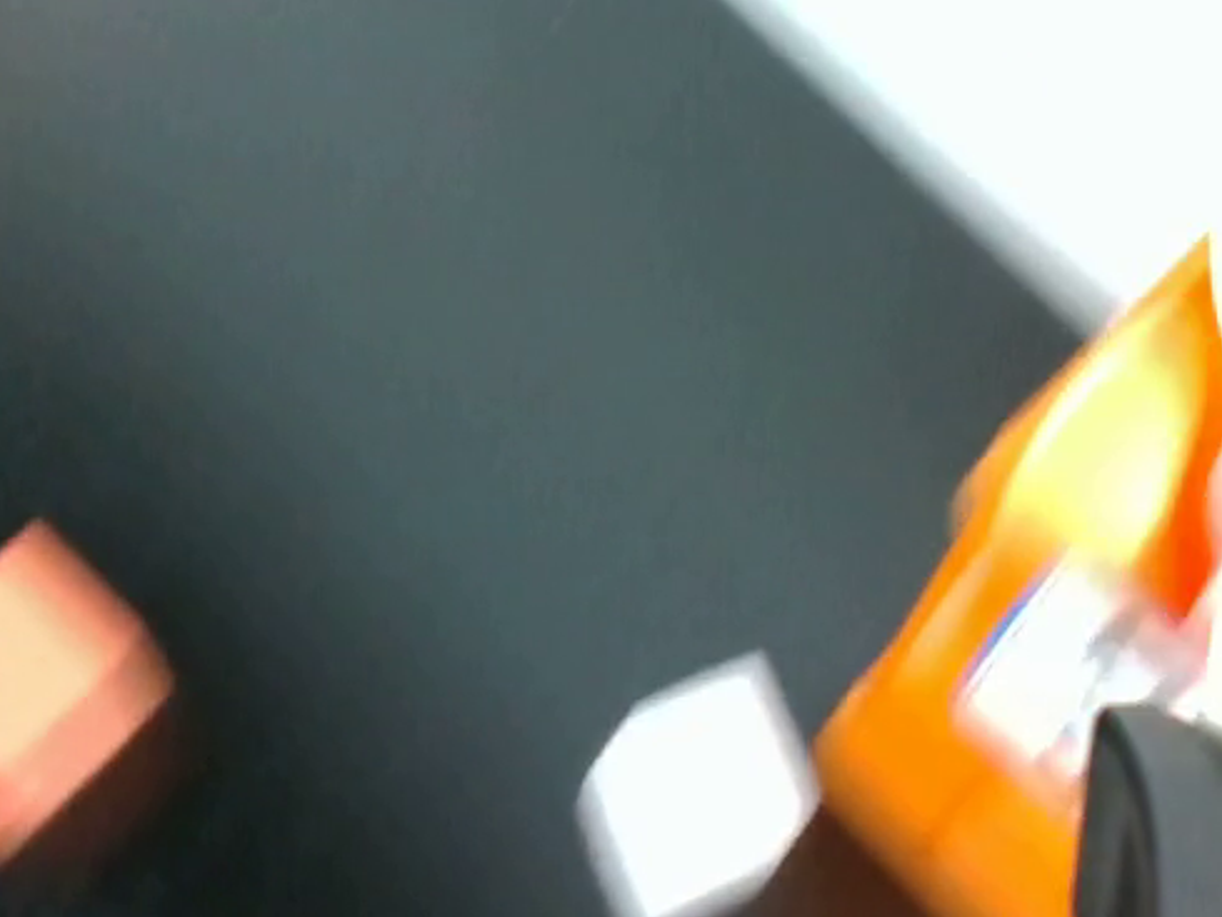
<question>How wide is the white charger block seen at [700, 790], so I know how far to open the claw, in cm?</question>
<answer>5.8 cm</answer>
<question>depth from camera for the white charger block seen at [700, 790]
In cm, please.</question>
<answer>35.4 cm</answer>
